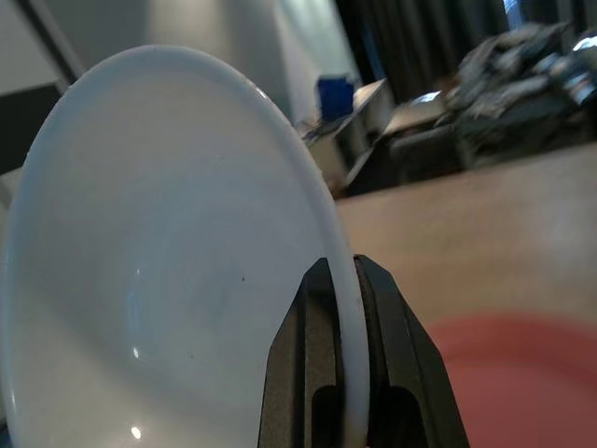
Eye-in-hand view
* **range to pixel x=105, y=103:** 11.7 cm.
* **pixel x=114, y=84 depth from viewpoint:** 11.0 cm.
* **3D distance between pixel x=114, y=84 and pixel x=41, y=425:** 11.8 cm.
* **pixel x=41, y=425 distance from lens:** 12.8 cm.
